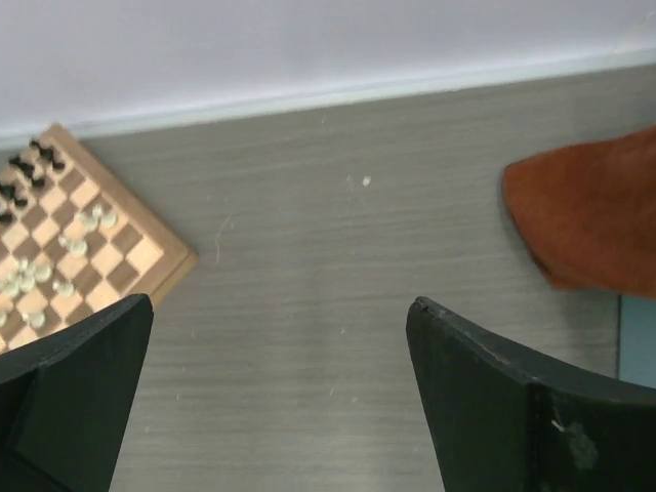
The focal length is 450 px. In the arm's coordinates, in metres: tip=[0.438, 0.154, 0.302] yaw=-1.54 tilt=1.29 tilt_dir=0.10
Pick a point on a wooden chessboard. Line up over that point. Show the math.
Wooden chessboard: at (136, 260)
Where the gripper would land: (345, 392)
Offset right in the image: about -0.211 m
Offset up in the image: about 0.137 m
Image right, in the arm's axes = (cos(yaw), sin(yaw)) = (cos(-1.54), sin(-1.54)) = (0.031, -1.000)
Image up, in the arm's axes = (-sin(yaw), cos(yaw)) = (1.000, 0.031)
Move = offset right * image right + offset up * image up = -0.211 * (0.031, -1.000) + 0.137 * (1.000, 0.031) = (0.130, 0.215) m
Goal = tip + move = (0.438, 0.154) + (0.130, 0.215) = (0.568, 0.369) m
Distance to move = sqrt(0.130^2 + 0.215^2) = 0.251 m
Lined up already (within 0.02 m)? 0.251 >= 0.02, so no
